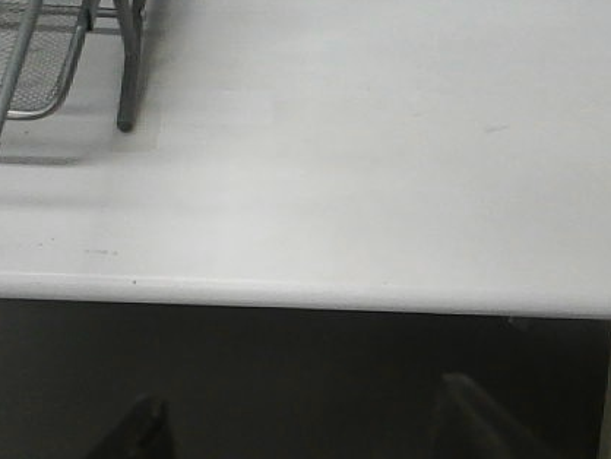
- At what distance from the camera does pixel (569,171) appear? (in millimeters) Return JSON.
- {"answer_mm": 466}
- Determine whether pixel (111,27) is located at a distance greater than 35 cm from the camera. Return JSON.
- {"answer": true}
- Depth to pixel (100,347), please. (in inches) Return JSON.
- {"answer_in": 46.0}
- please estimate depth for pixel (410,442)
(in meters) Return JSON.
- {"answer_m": 1.136}
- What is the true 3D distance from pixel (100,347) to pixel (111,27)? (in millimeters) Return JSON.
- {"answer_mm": 752}
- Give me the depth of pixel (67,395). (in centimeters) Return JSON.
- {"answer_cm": 117.4}
